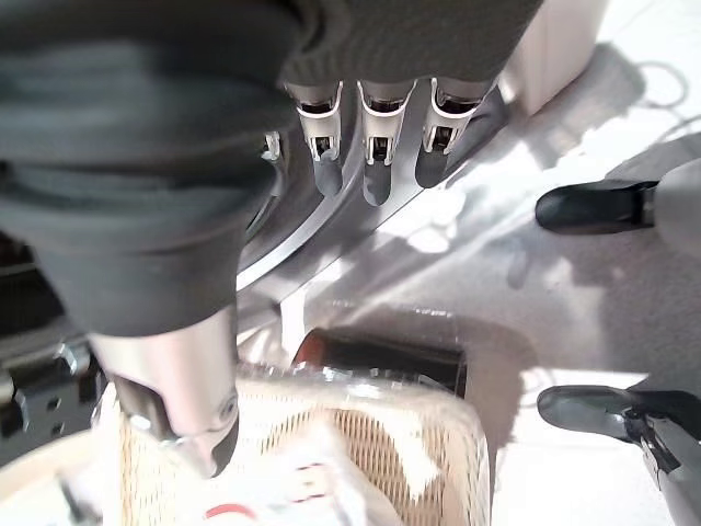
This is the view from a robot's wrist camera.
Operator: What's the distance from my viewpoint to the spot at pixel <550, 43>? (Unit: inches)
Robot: Depth: 15.0in.
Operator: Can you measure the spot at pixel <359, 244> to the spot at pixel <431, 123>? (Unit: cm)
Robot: 49.6cm
